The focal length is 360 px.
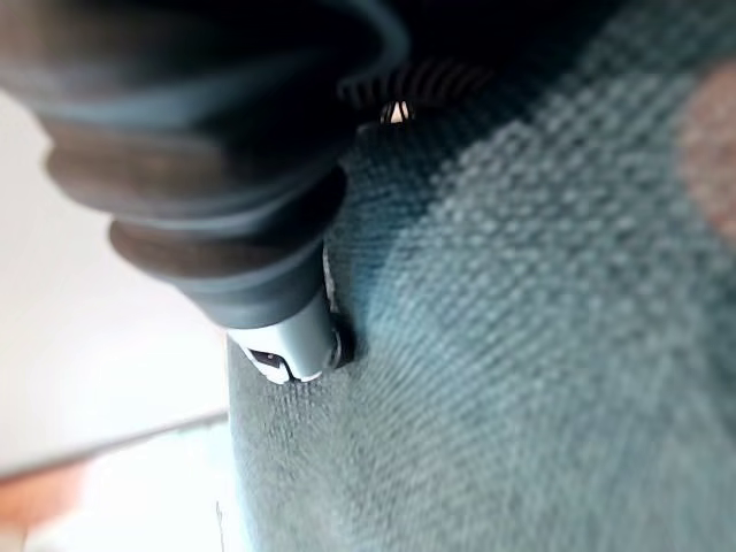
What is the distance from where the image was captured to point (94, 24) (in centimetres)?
3.6

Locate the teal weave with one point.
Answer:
(518, 323)

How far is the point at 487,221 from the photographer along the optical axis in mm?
71

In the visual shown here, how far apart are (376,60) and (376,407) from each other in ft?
0.280

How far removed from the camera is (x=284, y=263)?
0.069 metres

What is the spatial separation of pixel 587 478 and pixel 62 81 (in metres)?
0.094

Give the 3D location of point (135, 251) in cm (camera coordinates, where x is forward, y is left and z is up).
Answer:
(6.3, 3.8, 0.8)

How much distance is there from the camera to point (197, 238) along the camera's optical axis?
0.062 meters

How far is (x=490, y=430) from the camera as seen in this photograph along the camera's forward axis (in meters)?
0.077

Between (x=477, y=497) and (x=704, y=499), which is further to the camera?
(x=477, y=497)

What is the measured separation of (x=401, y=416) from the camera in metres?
0.098

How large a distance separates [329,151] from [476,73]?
0.106 ft

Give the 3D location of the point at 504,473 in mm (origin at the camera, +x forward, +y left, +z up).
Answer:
(75, -31, -36)

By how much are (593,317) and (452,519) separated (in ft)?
0.185

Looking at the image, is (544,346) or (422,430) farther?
(422,430)

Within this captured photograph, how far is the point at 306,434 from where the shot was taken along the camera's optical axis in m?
0.132

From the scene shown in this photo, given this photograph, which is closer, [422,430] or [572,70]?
[572,70]

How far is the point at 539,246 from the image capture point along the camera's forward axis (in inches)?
2.54
